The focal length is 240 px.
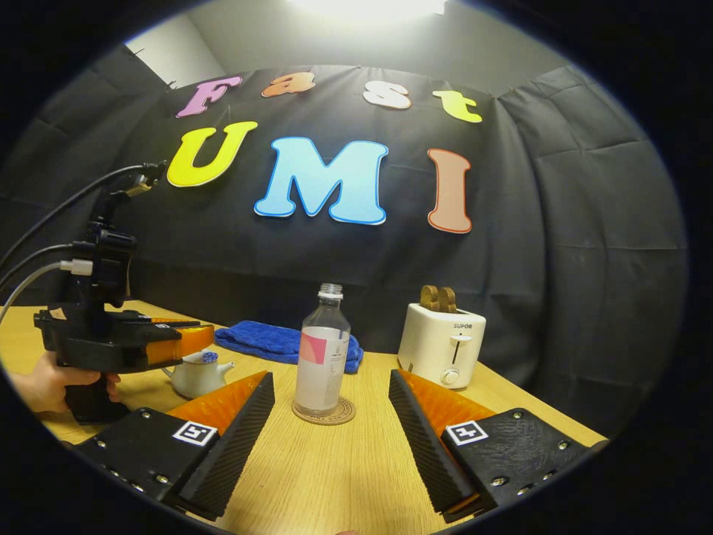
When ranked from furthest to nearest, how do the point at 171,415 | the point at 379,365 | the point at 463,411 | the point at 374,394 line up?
1. the point at 379,365
2. the point at 374,394
3. the point at 463,411
4. the point at 171,415

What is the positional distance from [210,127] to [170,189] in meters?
0.302

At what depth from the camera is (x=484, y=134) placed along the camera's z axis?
0.674 meters

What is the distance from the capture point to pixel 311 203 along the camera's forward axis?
58.4 cm

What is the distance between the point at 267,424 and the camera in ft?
0.663

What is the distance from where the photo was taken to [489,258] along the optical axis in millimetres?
613

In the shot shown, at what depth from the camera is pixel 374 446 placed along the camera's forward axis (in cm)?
18.8

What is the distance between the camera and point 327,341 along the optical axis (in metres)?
0.243

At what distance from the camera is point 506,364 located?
560 mm

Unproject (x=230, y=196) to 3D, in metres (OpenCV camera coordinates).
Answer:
(-0.347, -0.230, 0.566)

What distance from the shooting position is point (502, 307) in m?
0.590

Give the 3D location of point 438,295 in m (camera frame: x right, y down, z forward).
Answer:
(0.170, 0.064, 0.464)

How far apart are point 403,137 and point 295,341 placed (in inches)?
29.20

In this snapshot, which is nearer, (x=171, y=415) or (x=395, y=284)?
(x=171, y=415)

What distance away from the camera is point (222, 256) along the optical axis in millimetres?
558

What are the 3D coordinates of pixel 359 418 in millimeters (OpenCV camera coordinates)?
(9, 226, 253)

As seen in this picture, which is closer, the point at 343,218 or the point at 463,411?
the point at 463,411

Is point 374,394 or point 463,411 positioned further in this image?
point 374,394

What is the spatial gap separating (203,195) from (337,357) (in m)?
0.644

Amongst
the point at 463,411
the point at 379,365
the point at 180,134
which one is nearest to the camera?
the point at 463,411

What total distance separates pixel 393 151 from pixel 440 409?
72.9cm

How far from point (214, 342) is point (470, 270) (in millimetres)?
678

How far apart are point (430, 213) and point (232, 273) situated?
0.564 metres
